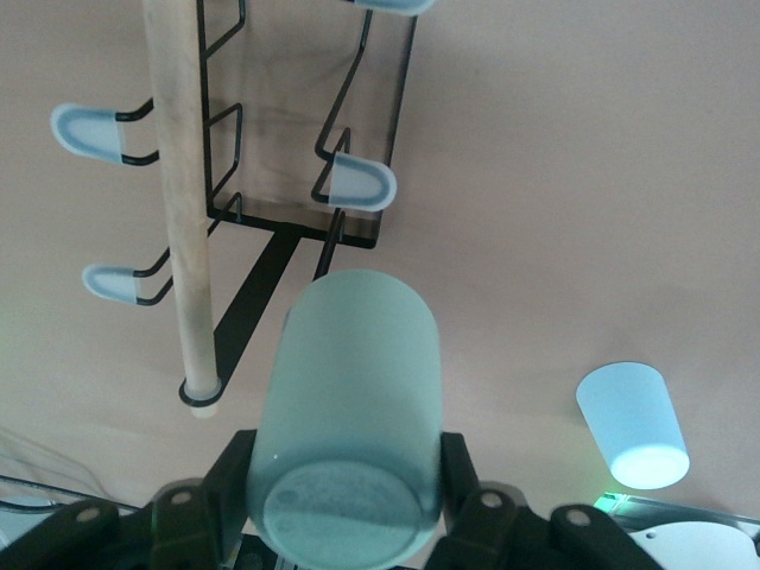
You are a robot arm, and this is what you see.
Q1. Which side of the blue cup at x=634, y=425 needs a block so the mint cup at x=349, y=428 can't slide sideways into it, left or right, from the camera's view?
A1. Left.

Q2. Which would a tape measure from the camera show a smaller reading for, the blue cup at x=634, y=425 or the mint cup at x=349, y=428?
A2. The mint cup.

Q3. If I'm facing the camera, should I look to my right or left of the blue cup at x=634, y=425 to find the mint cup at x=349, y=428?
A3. Right.

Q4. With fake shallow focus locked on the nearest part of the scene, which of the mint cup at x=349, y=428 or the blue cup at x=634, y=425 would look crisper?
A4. The mint cup.

